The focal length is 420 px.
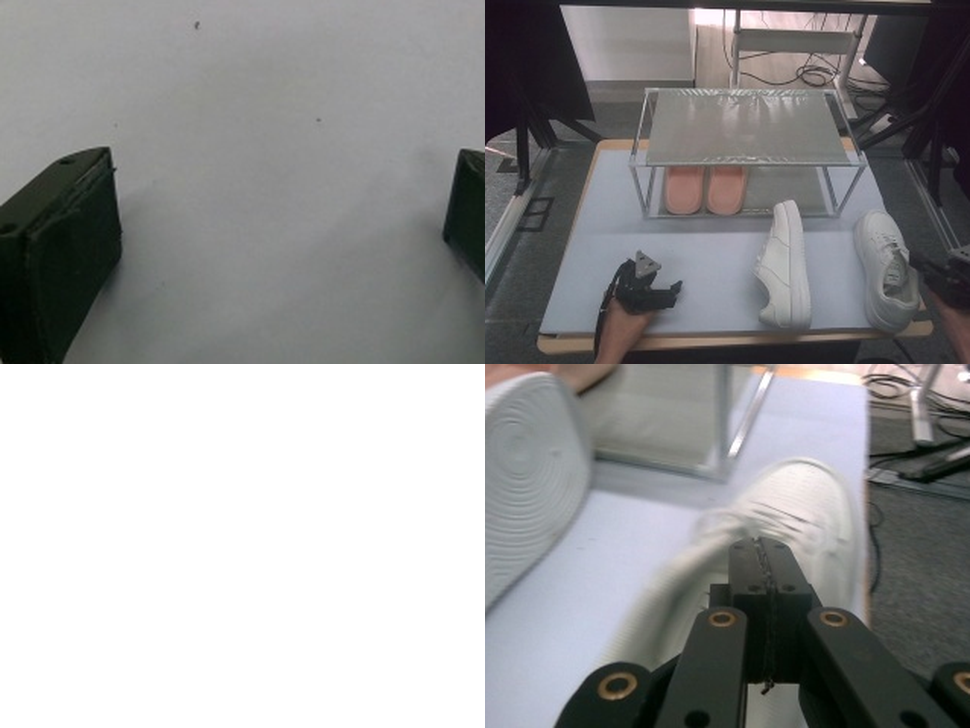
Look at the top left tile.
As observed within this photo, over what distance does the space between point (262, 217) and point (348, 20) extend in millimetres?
73

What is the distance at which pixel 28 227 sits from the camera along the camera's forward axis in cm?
6.1

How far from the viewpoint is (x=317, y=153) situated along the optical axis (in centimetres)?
11.2

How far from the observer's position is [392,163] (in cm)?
11.1

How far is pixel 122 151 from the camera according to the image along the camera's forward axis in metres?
0.113

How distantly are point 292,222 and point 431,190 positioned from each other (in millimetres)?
37

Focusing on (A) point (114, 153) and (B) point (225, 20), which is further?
(B) point (225, 20)

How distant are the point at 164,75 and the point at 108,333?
0.071 m

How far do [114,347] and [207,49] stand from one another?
85 millimetres

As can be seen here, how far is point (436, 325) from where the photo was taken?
0.093m

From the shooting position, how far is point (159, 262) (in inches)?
3.93

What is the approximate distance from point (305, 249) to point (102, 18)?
96mm

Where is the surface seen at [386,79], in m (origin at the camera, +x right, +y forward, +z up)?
(0.042, 0.123, 0.030)

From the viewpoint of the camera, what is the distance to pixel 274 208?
105 mm

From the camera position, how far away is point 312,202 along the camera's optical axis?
0.106 m

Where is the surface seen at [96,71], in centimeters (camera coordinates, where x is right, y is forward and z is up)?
(-4.2, 12.4, 3.2)

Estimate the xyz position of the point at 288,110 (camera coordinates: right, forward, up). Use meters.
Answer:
(0.013, 0.118, 0.020)

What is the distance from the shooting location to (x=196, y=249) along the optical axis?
101 millimetres

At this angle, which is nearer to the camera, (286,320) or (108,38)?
(286,320)

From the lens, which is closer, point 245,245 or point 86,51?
point 245,245

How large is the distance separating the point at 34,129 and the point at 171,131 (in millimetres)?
37
